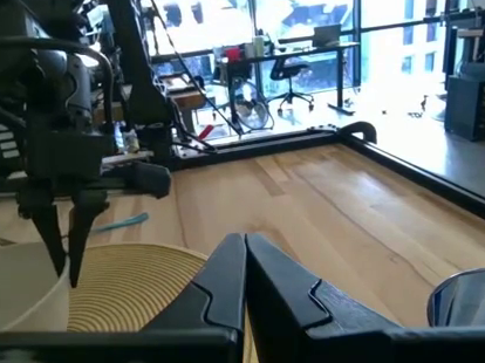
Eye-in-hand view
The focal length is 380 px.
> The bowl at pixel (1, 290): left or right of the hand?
The side of the gripper that the bowl is on is the left.
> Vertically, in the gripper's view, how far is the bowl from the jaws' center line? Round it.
From the hand camera's perspective, the bowl is offset from the gripper centerline by 7 inches down.
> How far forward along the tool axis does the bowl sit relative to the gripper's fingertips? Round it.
Along the tool axis, the bowl sits beyond the tool tip by 8 inches.
